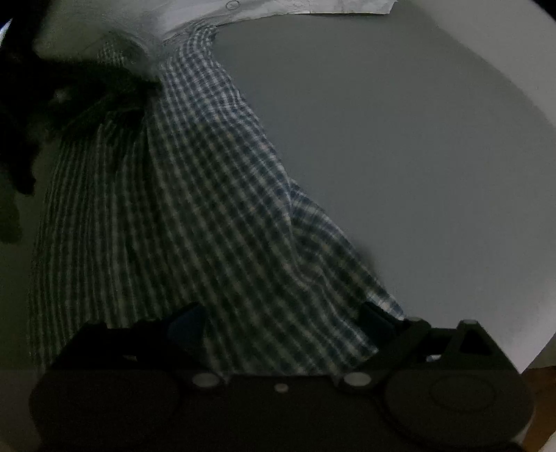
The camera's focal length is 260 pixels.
Say the depth of the blue-and-white checked shirt near (208,208).
A: 103 mm
B: 180 mm
B
For this image, is the grey table near (399,156) less than 80 mm away from the camera?
A: No
B: Yes
A
Find the distance between point (483,114) and the camera.
A: 405 mm
B: 150 mm
C: 247 mm
D: 667 mm
C
Which is at a greater distance from the camera, point (358,292) or point (461,74)?
A: point (358,292)
B: point (461,74)
B
What's the depth of point (489,179) in this frame?
A: 289 mm
B: 626 mm
C: 196 mm
D: 425 mm
C
Compute the depth of point (491,284) in camera coordinates.
A: 153 mm
B: 514 mm
C: 941 mm
D: 281 mm
A
